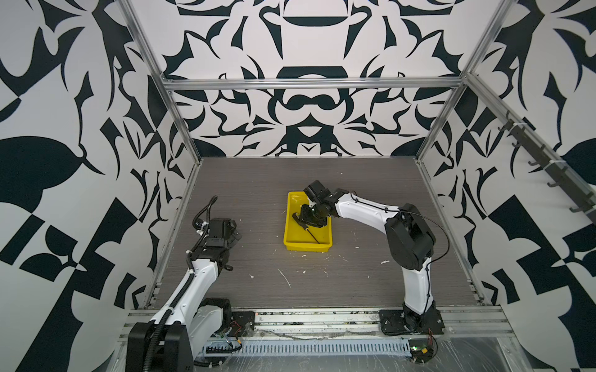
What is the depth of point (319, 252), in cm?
90.4
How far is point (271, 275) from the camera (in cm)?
85.8
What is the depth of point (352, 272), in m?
0.866
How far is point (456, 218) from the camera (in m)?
1.000
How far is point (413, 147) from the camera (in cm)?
123.4
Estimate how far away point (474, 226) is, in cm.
89.8
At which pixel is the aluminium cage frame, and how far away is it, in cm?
(533, 137), 65.9 cm
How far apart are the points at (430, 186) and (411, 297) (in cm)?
71.6
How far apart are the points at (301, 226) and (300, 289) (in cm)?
23.7
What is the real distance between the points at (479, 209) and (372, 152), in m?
0.545
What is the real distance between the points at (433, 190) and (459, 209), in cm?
21.1
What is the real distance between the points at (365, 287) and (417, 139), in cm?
79.4
